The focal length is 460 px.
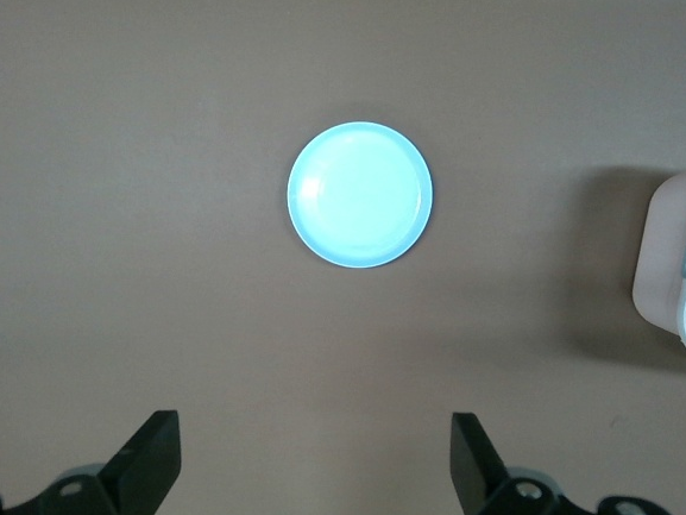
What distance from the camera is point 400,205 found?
1.967 ft

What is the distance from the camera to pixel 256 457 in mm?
642

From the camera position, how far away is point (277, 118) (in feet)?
1.995

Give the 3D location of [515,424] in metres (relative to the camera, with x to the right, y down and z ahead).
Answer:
(0.235, 0.227, 0.621)

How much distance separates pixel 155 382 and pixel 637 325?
2.169 ft

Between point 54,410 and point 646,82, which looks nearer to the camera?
point 646,82

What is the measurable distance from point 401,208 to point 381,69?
18.2 cm

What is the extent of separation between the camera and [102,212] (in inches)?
24.72

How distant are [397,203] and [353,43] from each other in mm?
215

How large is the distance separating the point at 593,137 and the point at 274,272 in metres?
0.453

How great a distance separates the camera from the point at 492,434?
62.4 cm

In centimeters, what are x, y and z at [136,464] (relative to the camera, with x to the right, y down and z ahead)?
(-5.4, 5.4, 11.8)

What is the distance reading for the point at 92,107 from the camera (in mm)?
619

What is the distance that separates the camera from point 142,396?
644 millimetres

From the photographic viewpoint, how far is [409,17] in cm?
59.1

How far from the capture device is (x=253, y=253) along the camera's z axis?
0.622m

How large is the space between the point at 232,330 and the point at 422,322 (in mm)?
259

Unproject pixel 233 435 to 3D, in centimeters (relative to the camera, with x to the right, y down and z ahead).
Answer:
(-15.4, 25.0, 64.1)

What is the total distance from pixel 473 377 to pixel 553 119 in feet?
1.161

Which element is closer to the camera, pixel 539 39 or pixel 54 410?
pixel 539 39

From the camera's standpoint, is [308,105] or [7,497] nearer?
[308,105]
